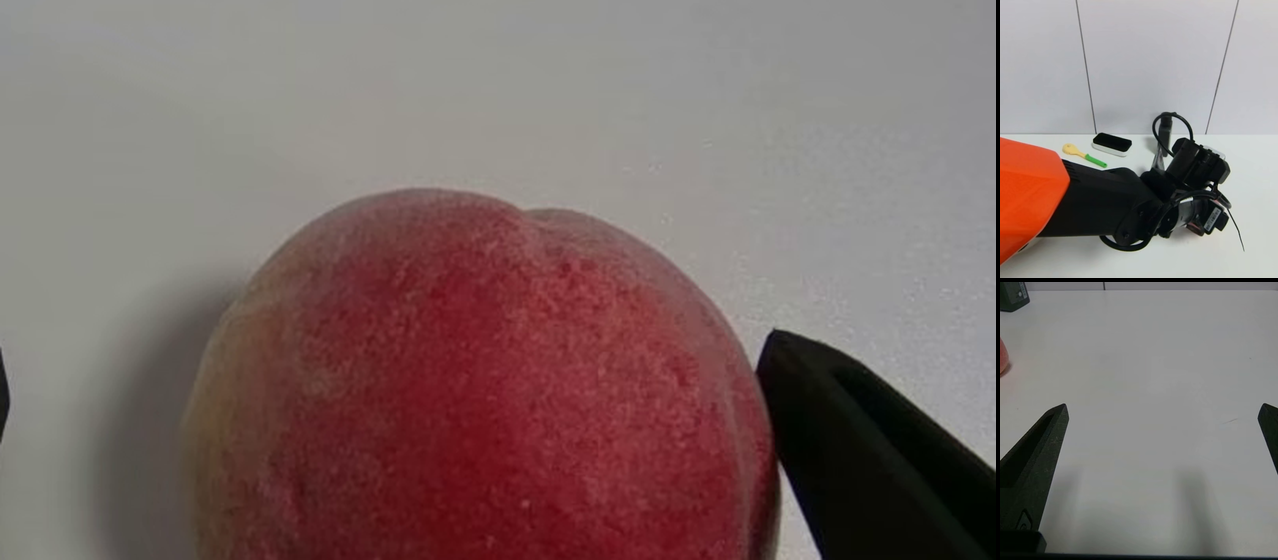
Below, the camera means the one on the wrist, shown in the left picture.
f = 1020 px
Tell me if the white table seen at (548,13) is nearer to the camera than 400 millimetres.
=> Yes
Is the point at (738,5) nearer the camera than the point at (558,460), or is it the reverse?
=> The point at (558,460)
200 millimetres — is the point at (43,510) closer than that to the camera?
=> Yes
